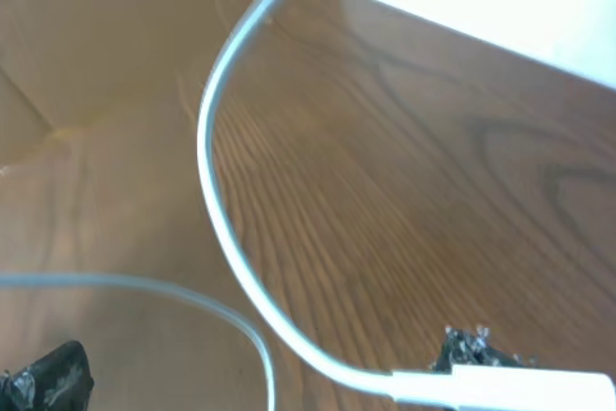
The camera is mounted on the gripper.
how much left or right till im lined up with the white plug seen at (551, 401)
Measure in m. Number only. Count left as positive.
-0.047
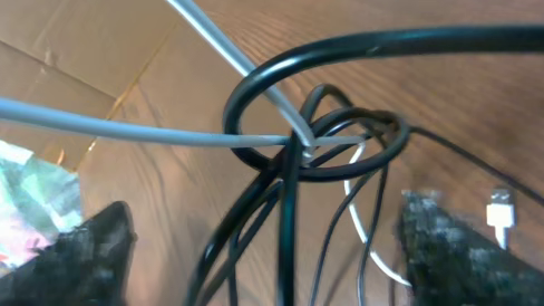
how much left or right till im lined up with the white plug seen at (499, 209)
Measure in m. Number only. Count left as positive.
-0.172
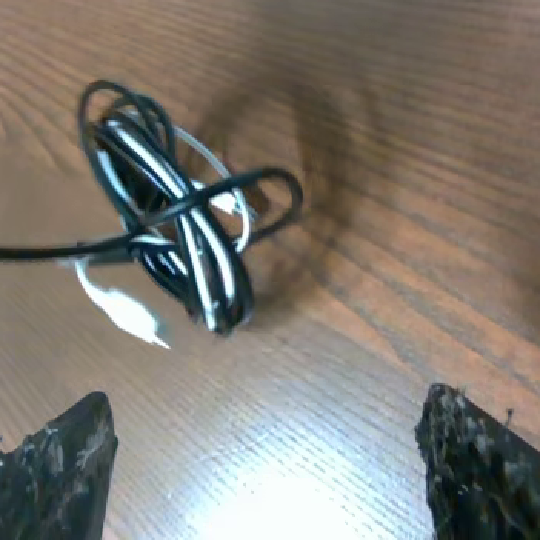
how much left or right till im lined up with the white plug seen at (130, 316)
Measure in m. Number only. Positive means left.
0.073
